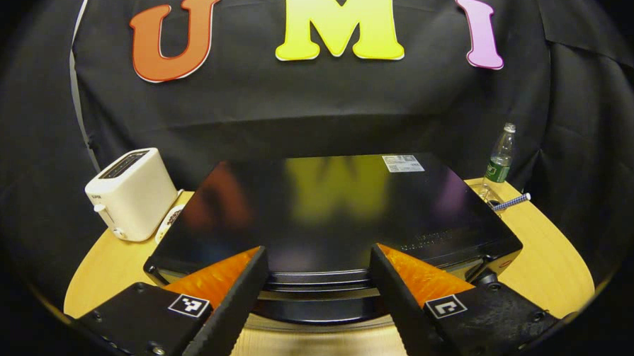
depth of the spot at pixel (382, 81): 0.498 m
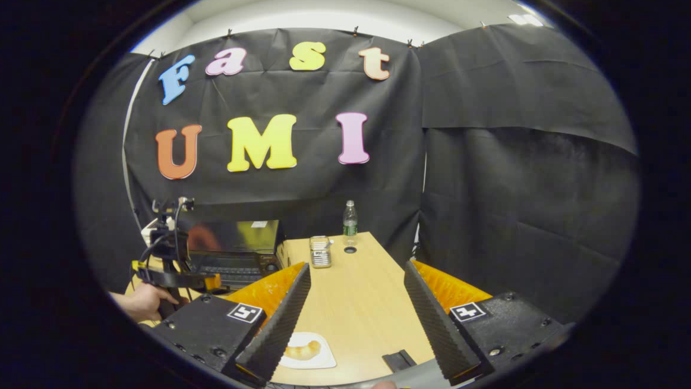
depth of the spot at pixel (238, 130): 0.808 m
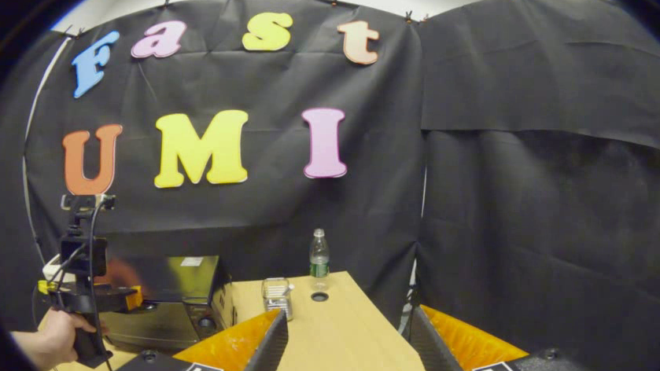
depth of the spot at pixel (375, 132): 1.068 m
